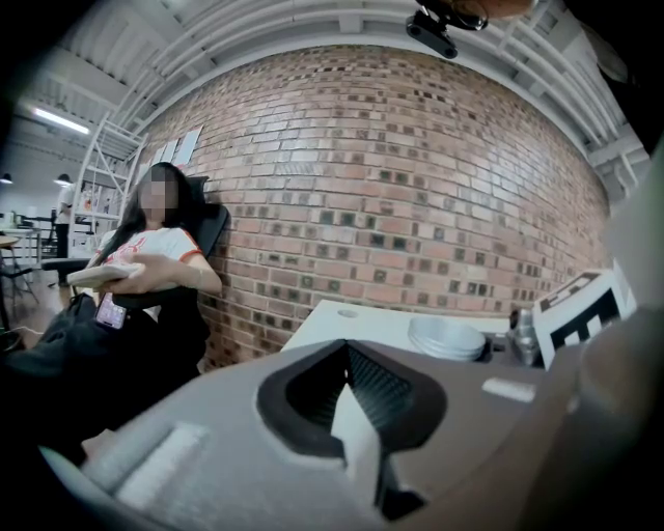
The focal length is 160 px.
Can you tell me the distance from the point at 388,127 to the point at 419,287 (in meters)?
0.617

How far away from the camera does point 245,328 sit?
1.833ft

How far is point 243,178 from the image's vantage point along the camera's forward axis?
1.810ft

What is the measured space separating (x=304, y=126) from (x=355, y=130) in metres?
0.213

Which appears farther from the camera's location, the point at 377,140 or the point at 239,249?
the point at 239,249

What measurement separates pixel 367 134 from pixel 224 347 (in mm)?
1092

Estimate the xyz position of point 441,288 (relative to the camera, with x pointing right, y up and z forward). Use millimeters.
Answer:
(357, -91, 472)

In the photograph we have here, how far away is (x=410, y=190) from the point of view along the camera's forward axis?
0.478 m

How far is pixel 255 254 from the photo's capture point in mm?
548

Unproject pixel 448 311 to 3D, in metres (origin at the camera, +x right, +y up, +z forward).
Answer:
(0.393, -0.174, 0.468)

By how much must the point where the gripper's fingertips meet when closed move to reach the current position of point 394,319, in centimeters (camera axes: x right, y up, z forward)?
(15.0, -10.6, 29.0)

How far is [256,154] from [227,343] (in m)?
0.847

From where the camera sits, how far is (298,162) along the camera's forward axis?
1.714 feet

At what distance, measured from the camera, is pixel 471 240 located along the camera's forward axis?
1.489 feet

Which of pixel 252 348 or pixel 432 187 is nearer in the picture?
pixel 432 187

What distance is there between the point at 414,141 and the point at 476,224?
0.387m

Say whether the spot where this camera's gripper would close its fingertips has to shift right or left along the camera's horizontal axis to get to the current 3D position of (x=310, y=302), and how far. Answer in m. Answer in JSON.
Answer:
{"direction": "left", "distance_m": 0.099}

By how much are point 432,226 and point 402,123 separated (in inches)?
17.03

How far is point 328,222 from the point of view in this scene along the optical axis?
1.688ft

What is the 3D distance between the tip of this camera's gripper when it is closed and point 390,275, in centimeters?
41.9

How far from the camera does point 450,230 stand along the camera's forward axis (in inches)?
18.27

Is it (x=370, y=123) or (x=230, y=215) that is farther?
(x=230, y=215)

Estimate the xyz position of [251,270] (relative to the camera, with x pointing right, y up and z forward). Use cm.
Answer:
(-32.7, -3.0, 55.1)

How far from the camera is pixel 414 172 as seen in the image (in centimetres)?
47.3

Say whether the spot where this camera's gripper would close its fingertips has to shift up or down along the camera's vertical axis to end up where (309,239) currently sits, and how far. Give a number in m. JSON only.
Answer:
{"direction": "up", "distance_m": 0.134}
